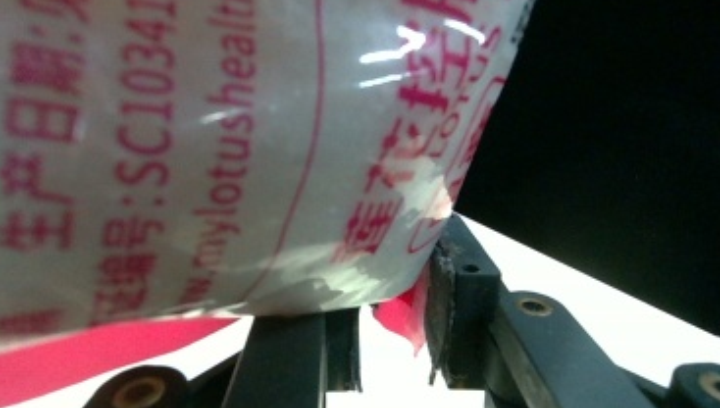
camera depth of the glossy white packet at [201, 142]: 0.049 m.
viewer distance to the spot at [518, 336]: 0.067 m.
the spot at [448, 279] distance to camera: 0.077 m.
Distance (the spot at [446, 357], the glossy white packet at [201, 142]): 0.059 m.
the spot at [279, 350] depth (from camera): 0.063 m.
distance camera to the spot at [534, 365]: 0.061 m.
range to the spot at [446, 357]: 0.080 m.
